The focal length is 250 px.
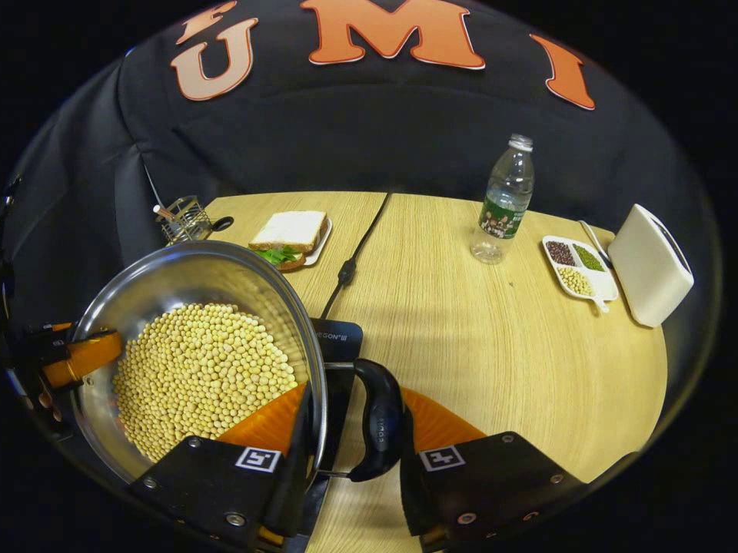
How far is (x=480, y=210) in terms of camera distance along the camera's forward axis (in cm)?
49.3

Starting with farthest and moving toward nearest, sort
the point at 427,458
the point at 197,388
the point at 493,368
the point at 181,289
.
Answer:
1. the point at 493,368
2. the point at 181,289
3. the point at 197,388
4. the point at 427,458

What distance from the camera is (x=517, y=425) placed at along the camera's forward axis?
7.75 inches

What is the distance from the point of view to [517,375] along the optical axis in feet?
0.792

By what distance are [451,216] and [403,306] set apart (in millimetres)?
262

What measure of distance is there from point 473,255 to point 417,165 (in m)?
0.300

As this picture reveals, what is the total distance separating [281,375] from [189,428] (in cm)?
10.4

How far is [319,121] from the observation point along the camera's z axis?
0.474 metres

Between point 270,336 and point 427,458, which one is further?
point 270,336

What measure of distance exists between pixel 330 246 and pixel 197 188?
613 mm

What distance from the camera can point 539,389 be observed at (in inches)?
8.83

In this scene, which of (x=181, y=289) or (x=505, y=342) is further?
(x=505, y=342)

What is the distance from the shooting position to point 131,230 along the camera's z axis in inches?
19.63

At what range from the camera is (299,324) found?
0.424 ft

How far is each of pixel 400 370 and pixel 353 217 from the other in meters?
0.338

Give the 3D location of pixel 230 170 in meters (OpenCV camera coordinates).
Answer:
(-0.387, -0.363, 0.598)

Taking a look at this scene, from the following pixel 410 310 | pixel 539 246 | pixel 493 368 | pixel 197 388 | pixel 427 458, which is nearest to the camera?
pixel 427 458

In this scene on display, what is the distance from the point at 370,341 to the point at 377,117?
20.01 inches

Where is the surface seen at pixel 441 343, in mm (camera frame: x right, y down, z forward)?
(88, 88, 283)

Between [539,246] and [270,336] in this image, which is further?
[539,246]

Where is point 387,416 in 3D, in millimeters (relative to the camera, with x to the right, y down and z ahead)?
(11, 73, 100)

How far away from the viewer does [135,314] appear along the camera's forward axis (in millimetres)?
173

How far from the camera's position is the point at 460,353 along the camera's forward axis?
0.271 metres
